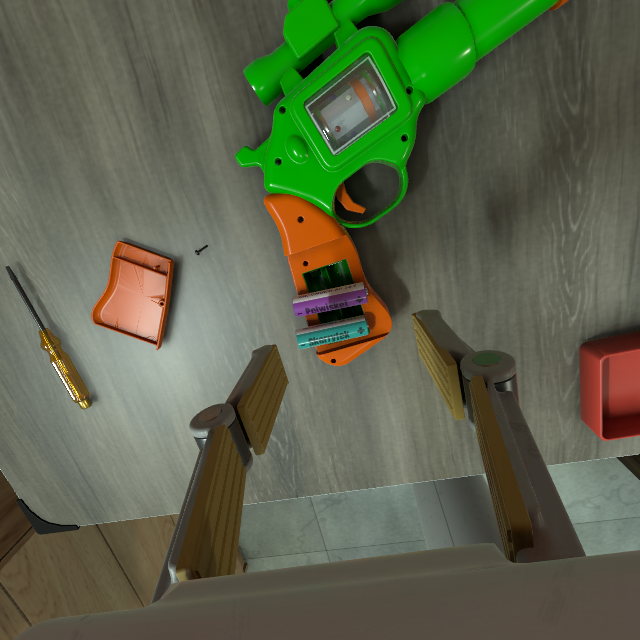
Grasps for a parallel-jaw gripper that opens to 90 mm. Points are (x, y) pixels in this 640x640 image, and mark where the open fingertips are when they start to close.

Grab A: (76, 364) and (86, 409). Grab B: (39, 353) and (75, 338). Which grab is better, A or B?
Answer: B

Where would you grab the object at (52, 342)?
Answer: [[35, 344], [71, 334]]

